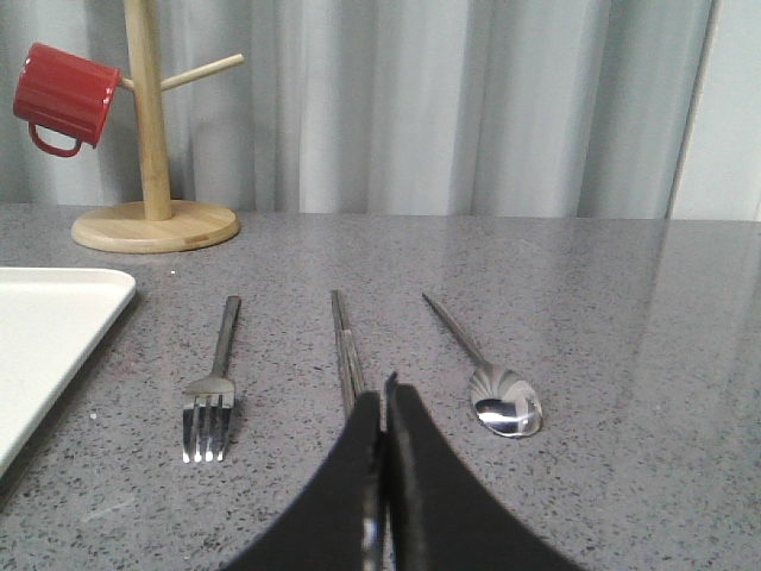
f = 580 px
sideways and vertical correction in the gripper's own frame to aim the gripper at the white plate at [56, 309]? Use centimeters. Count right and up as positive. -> -22.1, -9.3
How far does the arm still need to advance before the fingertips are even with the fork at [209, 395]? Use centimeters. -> 15.3
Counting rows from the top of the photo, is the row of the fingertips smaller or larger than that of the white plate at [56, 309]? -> Larger.
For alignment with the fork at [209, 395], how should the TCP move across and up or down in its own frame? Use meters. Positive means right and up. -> -0.087, -0.089
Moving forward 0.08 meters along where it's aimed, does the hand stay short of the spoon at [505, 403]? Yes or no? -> Yes.
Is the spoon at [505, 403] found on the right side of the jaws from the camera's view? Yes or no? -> Yes.
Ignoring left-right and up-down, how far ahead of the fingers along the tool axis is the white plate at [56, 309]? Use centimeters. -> 26.4
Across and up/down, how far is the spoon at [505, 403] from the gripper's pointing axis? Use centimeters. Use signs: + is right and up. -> 6.2, -9.8
